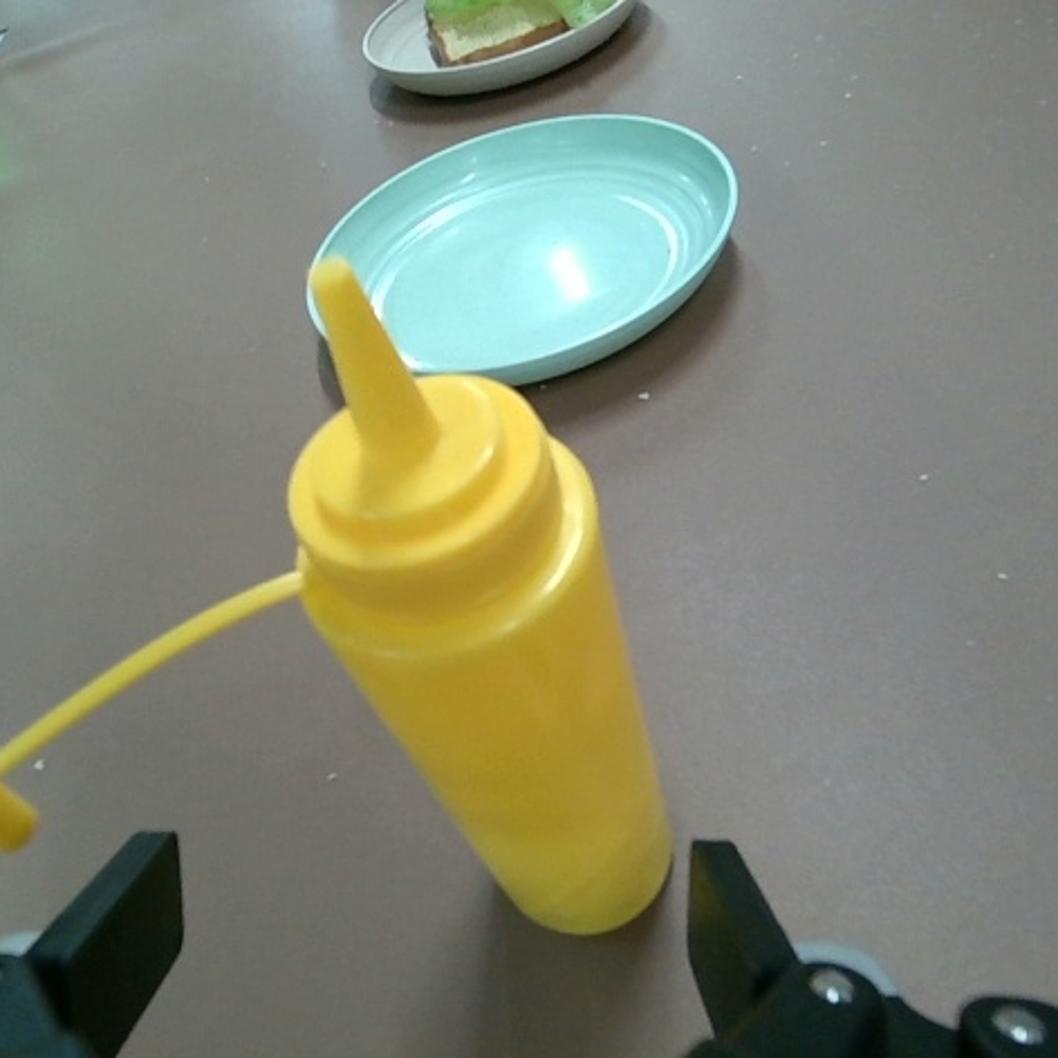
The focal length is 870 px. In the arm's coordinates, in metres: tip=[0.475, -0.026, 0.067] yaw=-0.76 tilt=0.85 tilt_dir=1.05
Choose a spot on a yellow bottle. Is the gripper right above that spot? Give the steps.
Yellow bottle: pixel (458, 592)
Going straight down, the gripper lands at: (531, 956)
Offset right in the image ≈ 0.024 m (as if seen from straight overhead; perspective puts the point's pixel left of the landing spot)
Offset up in the image ≈ 0.006 m
Image right, in the arm's axes = (cos(yaw), sin(yaw)) = (cos(-0.76), sin(-0.76)) = (0.725, -0.689)
Image up, in the arm's axes = (-sin(yaw), cos(yaw)) = (0.689, 0.725)
Move = offset right × image right + offset up × image up = 0.024 × (0.725, -0.689) + 0.006 × (0.689, 0.725) = (0.022, -0.012) m
Goal = tip + move = (0.475, -0.026) + (0.022, -0.012) = (0.497, -0.038) m
Distance to move = √(0.022² + (-0.012)²) = 0.025 m
Lined up (within 0.02 m)? 0.025 ≥ 0.02, so no
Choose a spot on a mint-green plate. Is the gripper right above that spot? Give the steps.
Mint-green plate: pixel (536, 245)
Going straight down, the gripper lands at: (531, 956)
Offset right in the image ≈ 0.016 m
Offset up in the image ≈ 0.314 m
Image right, in the arm's axes = (cos(yaw), sin(yaw)) = (cos(-0.76), sin(-0.76)) = (0.725, -0.689)
Image up, in the arm's axes = (-sin(yaw), cos(yaw)) = (0.689, 0.725)
Move = offset right × image right + offset up × image up = 0.016 × (0.725, -0.689) + 0.314 × (0.689, 0.725) = (0.228, 0.217) m
Goal = tip + move = (0.475, -0.026) + (0.228, 0.217) = (0.703, 0.191) m
Distance to move = √(0.228² + 0.217²) = 0.315 m
Lined up (within 0.02 m)? 0.315 ≥ 0.02, so no
